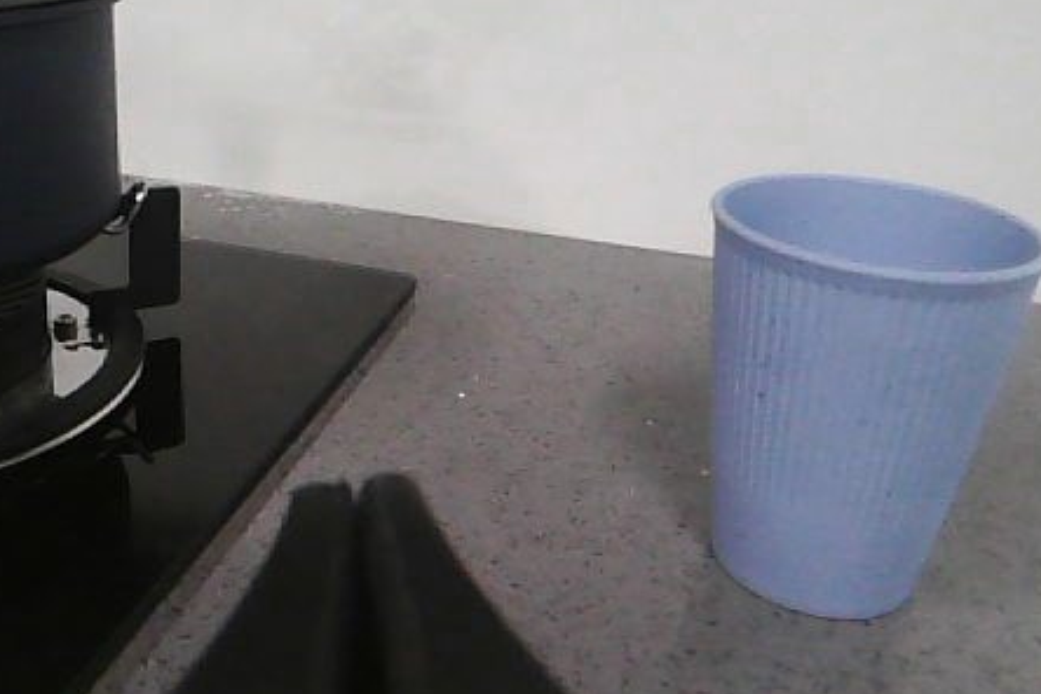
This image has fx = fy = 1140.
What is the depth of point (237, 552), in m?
0.34
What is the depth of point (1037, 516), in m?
0.37
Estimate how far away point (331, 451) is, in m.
0.39
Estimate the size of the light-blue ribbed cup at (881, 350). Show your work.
True span ≈ 12.1 cm
Opposite edges: (881, 181), (881, 613)
Span in pixels = 613 - 181 = 432 px
